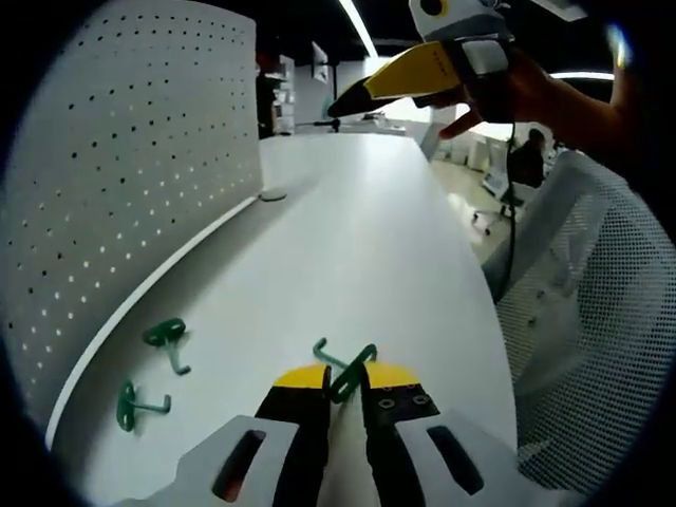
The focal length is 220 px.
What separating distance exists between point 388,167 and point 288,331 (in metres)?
0.556

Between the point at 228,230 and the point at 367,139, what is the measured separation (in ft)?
3.858

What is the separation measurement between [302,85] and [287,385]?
17.808ft

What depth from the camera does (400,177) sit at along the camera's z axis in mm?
500

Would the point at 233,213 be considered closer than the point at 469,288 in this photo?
No

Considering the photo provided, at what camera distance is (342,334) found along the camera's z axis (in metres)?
0.161

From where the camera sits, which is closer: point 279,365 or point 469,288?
point 279,365

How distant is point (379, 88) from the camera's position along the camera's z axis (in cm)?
7.6

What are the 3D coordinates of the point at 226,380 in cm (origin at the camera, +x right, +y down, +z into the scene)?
(-7.9, 8.4, 12.4)

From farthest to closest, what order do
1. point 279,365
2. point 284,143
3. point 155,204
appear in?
1. point 284,143
2. point 155,204
3. point 279,365

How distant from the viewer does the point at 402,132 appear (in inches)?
106.88

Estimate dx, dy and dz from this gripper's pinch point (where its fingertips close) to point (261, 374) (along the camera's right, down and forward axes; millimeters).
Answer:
(-52, 28, 7)

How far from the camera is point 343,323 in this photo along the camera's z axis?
16.9 cm

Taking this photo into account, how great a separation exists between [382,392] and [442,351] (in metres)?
0.094

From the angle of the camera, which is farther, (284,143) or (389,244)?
(284,143)

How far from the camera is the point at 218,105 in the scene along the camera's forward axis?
0.233 metres

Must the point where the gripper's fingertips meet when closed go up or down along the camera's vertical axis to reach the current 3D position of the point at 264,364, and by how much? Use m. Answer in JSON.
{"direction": "down", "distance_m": 0.023}

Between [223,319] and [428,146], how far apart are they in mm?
1155

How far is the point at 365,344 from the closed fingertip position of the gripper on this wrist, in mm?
37

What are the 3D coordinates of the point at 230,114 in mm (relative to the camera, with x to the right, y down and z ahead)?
(-173, -226, 265)

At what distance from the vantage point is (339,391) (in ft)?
0.388

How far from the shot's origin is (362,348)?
0.151m

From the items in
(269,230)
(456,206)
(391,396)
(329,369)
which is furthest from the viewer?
(456,206)

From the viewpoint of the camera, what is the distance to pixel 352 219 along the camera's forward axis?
1.033 feet

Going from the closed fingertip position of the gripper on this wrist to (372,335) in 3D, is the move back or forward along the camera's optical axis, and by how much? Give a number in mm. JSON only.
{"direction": "forward", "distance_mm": 36}

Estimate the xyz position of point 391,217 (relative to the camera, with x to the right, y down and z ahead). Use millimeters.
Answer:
(74, -62, 322)

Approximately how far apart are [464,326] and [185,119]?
1.250ft
